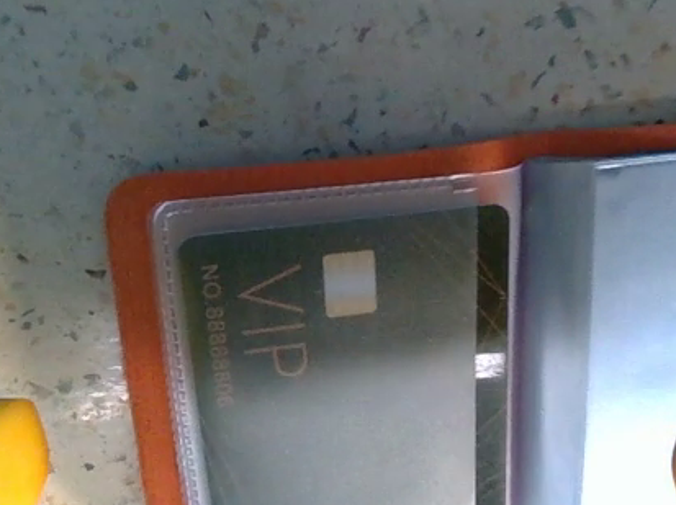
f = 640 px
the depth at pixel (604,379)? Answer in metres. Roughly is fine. 0.12 metres
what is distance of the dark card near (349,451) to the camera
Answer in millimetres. 118 millimetres
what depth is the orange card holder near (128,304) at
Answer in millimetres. 110 millimetres
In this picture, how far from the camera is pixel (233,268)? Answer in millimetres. 105 millimetres
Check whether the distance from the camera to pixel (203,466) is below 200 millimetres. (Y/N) Y
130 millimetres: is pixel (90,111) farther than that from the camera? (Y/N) N
